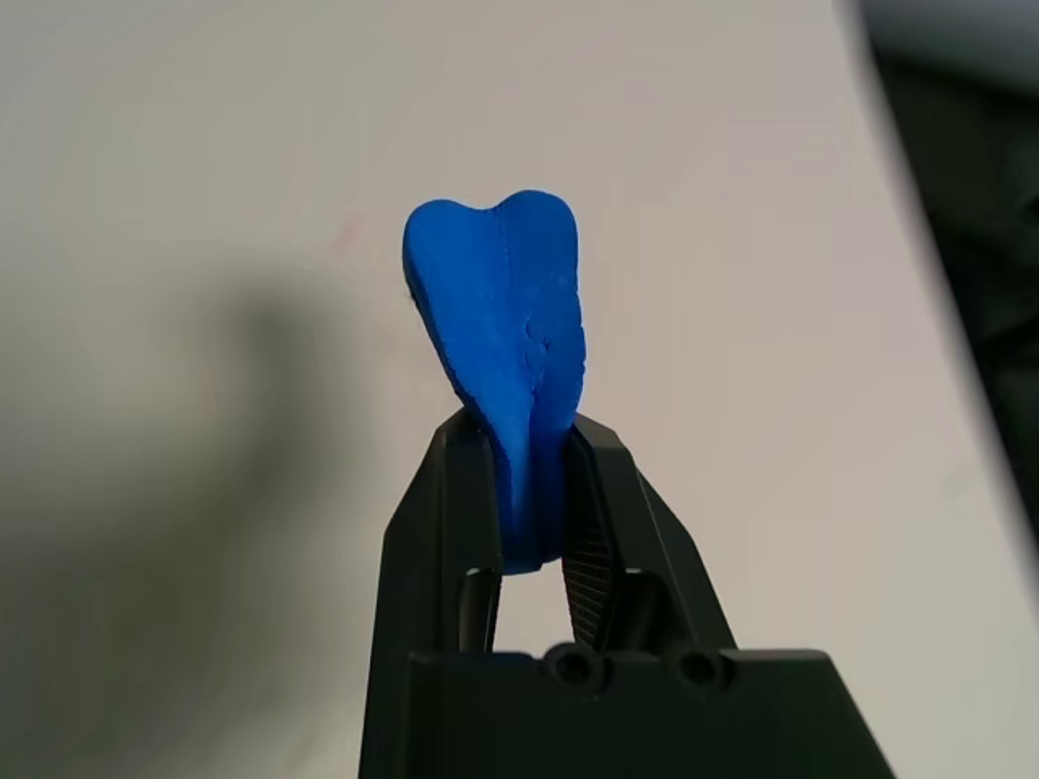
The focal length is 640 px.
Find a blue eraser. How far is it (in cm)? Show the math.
Location: (489, 271)
Edge pixels: (486, 210), (522, 572)
Size in the image = √((522 - 486)² + (572 - 210)²) = 364 px
Actual size ≈ 6.6 cm
Depth = focal length × actual size / size in the image = 640 × 6.6 / 364 = 11.6 cm
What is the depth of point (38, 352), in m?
0.202
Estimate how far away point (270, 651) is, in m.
0.196
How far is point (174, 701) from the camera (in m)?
0.185
